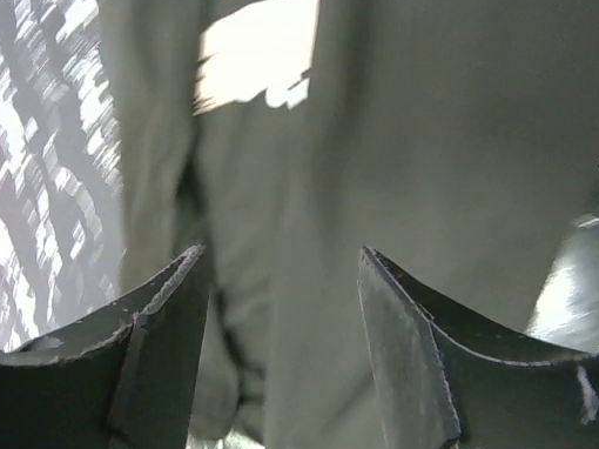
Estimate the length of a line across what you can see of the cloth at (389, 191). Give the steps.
True size ~ 25.4 cm
Edges: (123, 191), (590, 191)
Size in pixels = 590 - 123 = 467 px
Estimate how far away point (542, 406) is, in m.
0.049
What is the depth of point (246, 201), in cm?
25.6
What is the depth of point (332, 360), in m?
0.262
